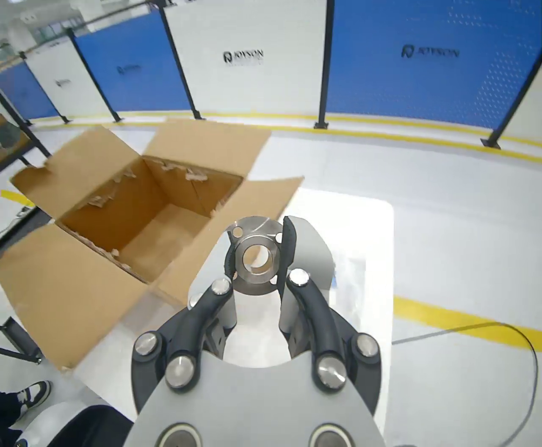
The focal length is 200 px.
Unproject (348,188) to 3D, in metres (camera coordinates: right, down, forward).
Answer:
(0.607, -0.257, 1.475)

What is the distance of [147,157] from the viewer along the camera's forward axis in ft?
1.582

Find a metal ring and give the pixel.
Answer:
[256,229]

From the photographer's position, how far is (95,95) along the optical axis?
263.9 centimetres

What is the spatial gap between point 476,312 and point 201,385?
1299 mm

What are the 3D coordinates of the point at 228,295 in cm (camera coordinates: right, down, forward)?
(-1.5, 2.9, 8.6)

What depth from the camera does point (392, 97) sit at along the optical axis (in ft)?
5.593

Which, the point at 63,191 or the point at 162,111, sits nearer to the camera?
the point at 63,191

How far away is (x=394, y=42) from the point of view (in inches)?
55.35

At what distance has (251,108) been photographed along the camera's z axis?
2.224m

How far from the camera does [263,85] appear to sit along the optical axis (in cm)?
199.0

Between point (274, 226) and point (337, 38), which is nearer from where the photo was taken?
point (274, 226)

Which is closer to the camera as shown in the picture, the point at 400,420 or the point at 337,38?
the point at 400,420

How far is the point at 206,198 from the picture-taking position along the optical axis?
1.592ft

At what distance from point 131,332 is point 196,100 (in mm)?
2635

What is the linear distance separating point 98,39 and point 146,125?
1.013 metres

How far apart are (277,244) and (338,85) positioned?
2.194m

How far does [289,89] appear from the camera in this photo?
1946 mm
